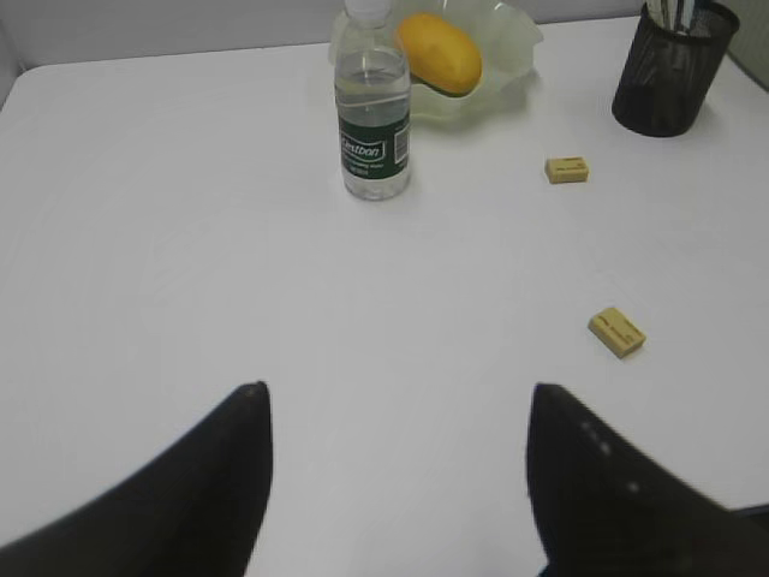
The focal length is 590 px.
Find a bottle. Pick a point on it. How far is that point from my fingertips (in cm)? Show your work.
Where the fingertips would meet: pixel (394, 421), depth ~ 12.0 cm
Bottle: pixel (373, 81), depth ~ 43.7 cm
Ahead = object depth - fingertip depth = 43.7 - 12.0 = 31.7 cm
Right of the fingertips ~ -1.0 cm
Down from the fingertips ~ -16.8 cm
Total distance = sqrt(ahead**2 + right**2 + down**2) = sqrt(31.7**2 + (-1.0)**2 + (-16.8)**2) = 35.9 cm
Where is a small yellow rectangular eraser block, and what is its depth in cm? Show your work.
Pixel: (609, 325)
Edges: (604, 344), (628, 320)
Size in the image = sqrt((628 - 604)**2 + (344 - 320)**2) = 34 px
True size ~ 2.4 cm
Depth = focal length * true size / size in the image = 590 * 2.4 / 34 = 41.6 cm
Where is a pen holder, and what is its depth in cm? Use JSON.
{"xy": [671, 66], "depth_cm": 52.2}
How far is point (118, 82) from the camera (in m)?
0.638
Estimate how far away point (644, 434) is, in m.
0.367
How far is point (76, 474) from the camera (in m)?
0.354
